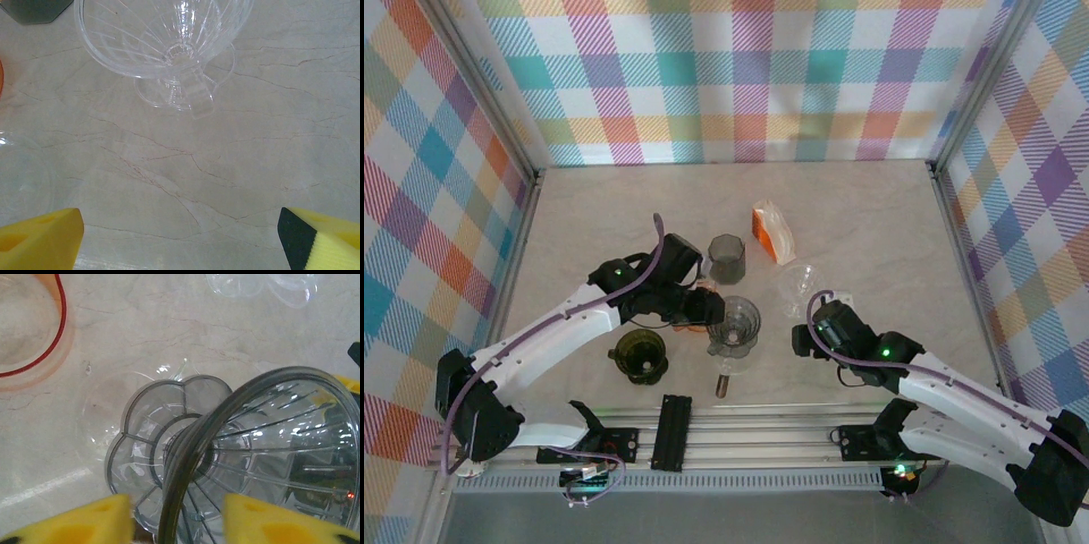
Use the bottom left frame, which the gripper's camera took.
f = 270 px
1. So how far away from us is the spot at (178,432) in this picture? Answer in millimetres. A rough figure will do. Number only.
155
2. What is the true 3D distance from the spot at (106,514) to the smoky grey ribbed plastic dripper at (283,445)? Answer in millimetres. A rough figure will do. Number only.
100
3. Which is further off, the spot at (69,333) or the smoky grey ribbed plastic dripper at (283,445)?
spot at (69,333)
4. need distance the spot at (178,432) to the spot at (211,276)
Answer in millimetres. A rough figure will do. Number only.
197
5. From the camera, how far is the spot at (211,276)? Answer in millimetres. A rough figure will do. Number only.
279
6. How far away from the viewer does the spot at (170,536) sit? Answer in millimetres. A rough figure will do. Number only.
77
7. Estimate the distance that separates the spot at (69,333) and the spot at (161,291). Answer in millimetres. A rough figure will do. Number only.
94
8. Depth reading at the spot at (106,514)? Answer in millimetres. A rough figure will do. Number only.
74
